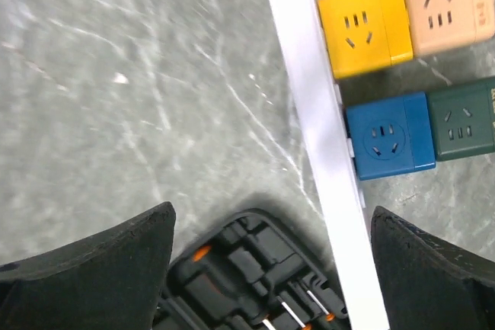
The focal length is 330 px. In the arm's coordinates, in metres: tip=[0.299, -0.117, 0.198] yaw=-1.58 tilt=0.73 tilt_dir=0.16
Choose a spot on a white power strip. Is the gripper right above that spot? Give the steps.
White power strip: at (306, 89)
Spot straight below the gripper: (306, 158)
Offset right in the image ≈ 0.004 m
Offset up in the image ≈ 0.061 m
Image right, in the arm's axes = (cos(yaw), sin(yaw)) = (cos(-1.58), sin(-1.58)) = (-0.009, -1.000)
Image up, in the arm's axes = (-sin(yaw), cos(yaw)) = (1.000, -0.009)
Move = offset right * image right + offset up * image up = 0.004 * (-0.009, -1.000) + 0.061 * (1.000, -0.009) = (0.061, -0.005) m
Target = tip + move = (0.299, -0.117) + (0.061, -0.005) = (0.360, -0.122) m
Distance to move = sqrt(0.061^2 + (-0.005)^2) = 0.061 m
Lined up (within 0.02 m)? 0.061 >= 0.02, so no
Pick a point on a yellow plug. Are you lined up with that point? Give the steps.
Yellow plug: at (364, 14)
Spot straight below the gripper: (306, 158)
Offset right in the image ≈ 0.044 m
Offset up in the image ≈ 0.115 m
Image right, in the arm's axes = (cos(yaw), sin(yaw)) = (cos(-1.58), sin(-1.58)) = (-0.009, -1.000)
Image up, in the arm's axes = (-sin(yaw), cos(yaw)) = (1.000, -0.009)
Move = offset right * image right + offset up * image up = 0.044 * (-0.009, -1.000) + 0.115 * (1.000, -0.009) = (0.115, -0.045) m
Target = tip + move = (0.299, -0.117) + (0.115, -0.045) = (0.414, -0.162) m
Distance to move = sqrt(0.115^2 + (-0.045)^2) = 0.123 m
Lined up (within 0.02 m)? 0.123 >= 0.02, so no
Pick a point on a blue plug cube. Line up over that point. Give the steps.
Blue plug cube: at (388, 122)
Spot straight below the gripper: (306, 158)
Offset right in the image ≈ 0.066 m
Offset up in the image ≈ 0.039 m
Image right, in the arm's axes = (cos(yaw), sin(yaw)) = (cos(-1.58), sin(-1.58)) = (-0.009, -1.000)
Image up, in the arm's axes = (-sin(yaw), cos(yaw)) = (1.000, -0.009)
Move = offset right * image right + offset up * image up = 0.066 * (-0.009, -1.000) + 0.039 * (1.000, -0.009) = (0.038, -0.066) m
Target = tip + move = (0.299, -0.117) + (0.038, -0.066) = (0.337, -0.183) m
Distance to move = sqrt(0.038^2 + (-0.066)^2) = 0.076 m
Already lined up (within 0.02 m)? 0.076 >= 0.02, so no
